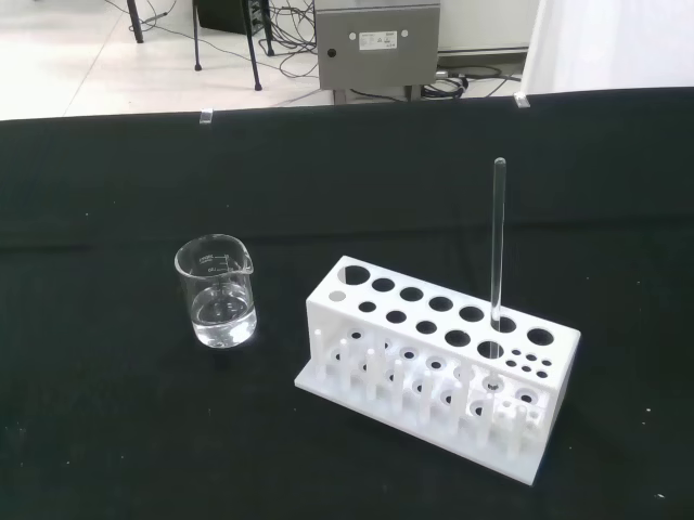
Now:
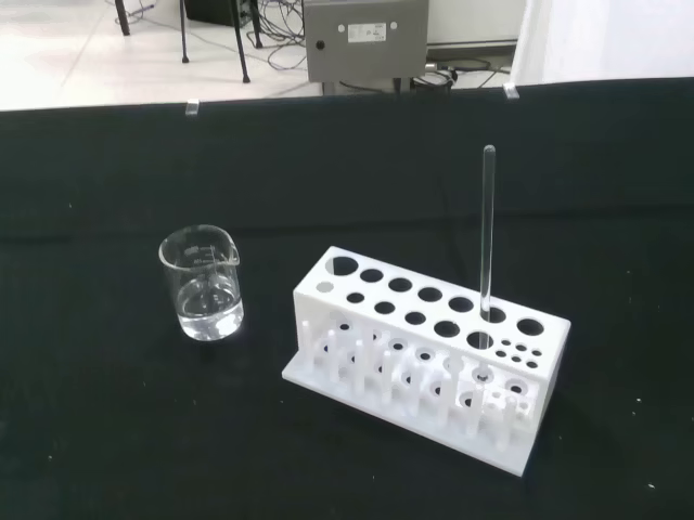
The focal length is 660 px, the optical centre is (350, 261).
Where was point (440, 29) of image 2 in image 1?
[452, 37]
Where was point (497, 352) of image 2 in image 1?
[507, 362]
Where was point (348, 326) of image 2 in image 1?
[360, 335]
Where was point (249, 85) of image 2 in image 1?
[261, 92]
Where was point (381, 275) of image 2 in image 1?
[392, 285]
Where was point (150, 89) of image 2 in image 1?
[163, 96]
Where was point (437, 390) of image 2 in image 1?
[448, 399]
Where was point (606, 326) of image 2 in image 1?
[616, 336]
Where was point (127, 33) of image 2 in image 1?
[140, 40]
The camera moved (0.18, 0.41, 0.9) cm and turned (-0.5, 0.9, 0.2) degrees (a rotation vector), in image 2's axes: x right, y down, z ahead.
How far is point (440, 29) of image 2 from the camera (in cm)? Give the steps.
In image 1: (452, 37)
Lens distortion: small
Corrected for the turn = (452, 37) rotated by (0.5, -0.9, -0.2) degrees = (441, 31)
Shift in y = 31 − 29 = 2 px, too small to triangulate
Depth by eye ≈ 275.9 cm
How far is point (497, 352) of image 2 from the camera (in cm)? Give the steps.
In image 1: (507, 362)
Lens distortion: small
Corrected for the turn = (507, 362) rotated by (0.5, -0.9, -0.2) degrees = (496, 355)
Shift in y = 355 − 352 = 3 px, too small to triangulate
Depth by eye ≈ 52.9 cm
